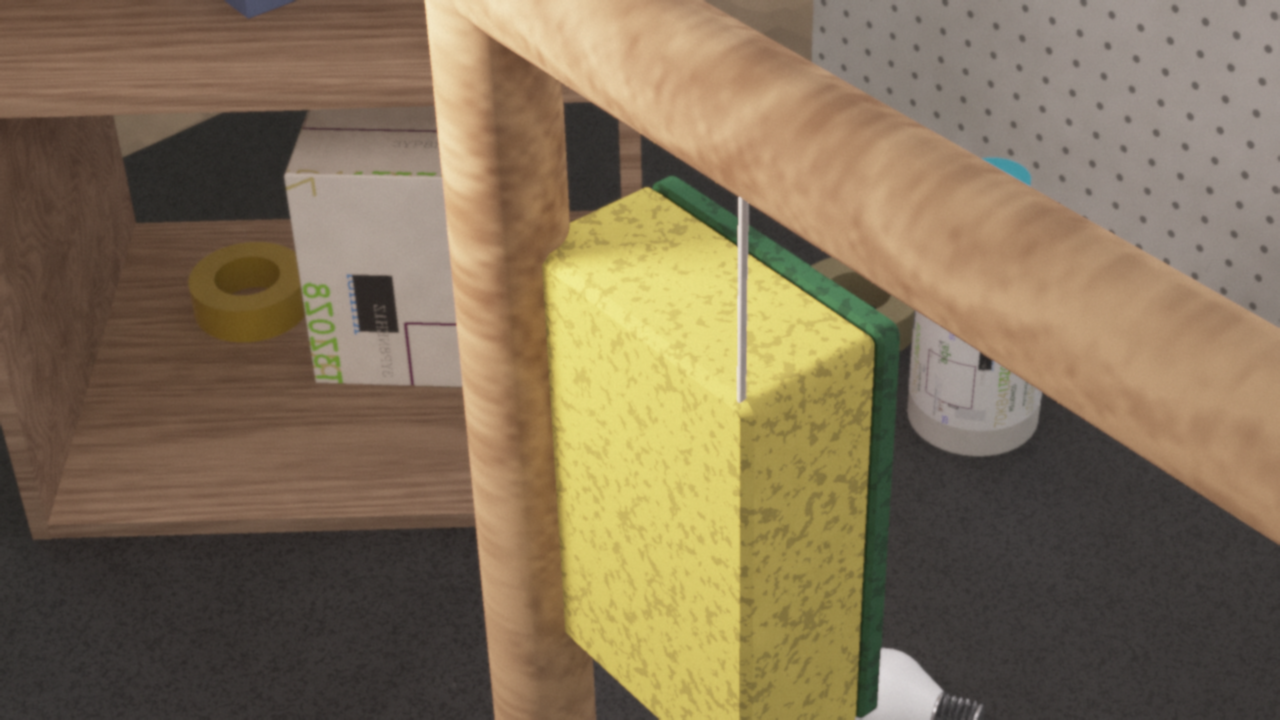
the box at 374,247 ↔ the sponge at 708,486 distance (centimetres) = 55.3
point 391,144 ↔ point 282,419 distance (centimetres) = 14.0
point 339,187 ↔ point 429,378 distance (centimetres) = 11.1
point 280,226 ↔ point 371,272 distance (centimetres) = 16.2
the box at 374,247 range from camera (centimetres) = 95.5
depth at point 280,226 (centimetres) = 110.8
the sponge at 708,486 z distance from camera (centimetres) = 42.3
deeper of point 639,193 and point 429,378 = point 429,378
